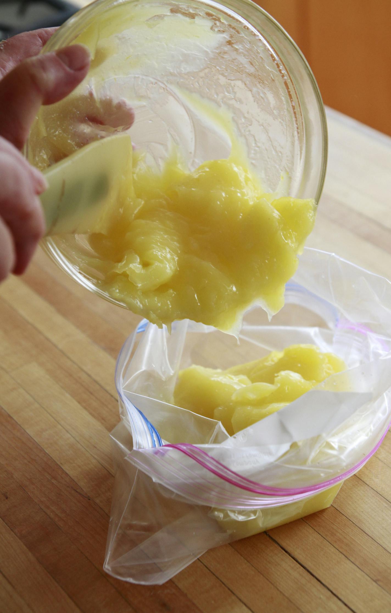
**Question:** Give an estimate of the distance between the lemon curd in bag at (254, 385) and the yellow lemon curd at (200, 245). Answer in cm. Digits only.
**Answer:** 10.9

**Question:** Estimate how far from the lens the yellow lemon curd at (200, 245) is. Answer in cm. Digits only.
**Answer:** 55.3

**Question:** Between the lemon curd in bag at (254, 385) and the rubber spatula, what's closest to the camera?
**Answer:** rubber spatula

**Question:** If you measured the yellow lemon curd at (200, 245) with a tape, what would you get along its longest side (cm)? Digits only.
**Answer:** 13.3

